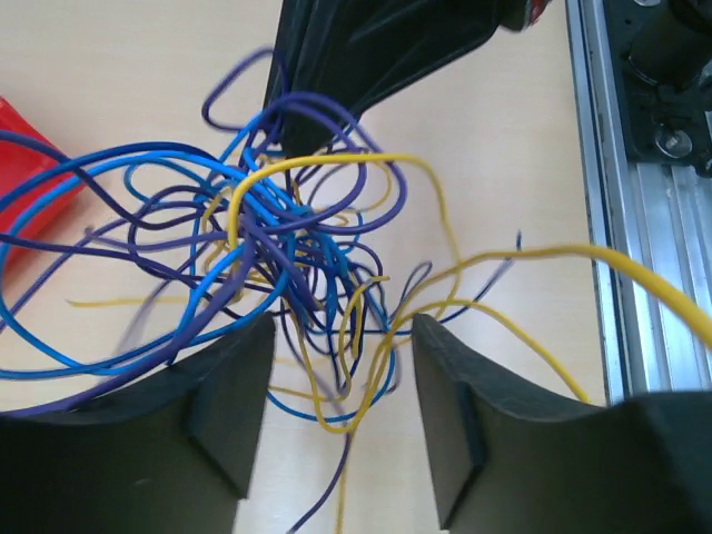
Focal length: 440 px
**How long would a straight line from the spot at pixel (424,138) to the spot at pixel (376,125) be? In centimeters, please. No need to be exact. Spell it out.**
Four centimetres

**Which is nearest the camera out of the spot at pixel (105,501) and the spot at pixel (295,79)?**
The spot at pixel (105,501)

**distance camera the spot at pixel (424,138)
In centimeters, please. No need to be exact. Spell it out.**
Thirty-seven centimetres

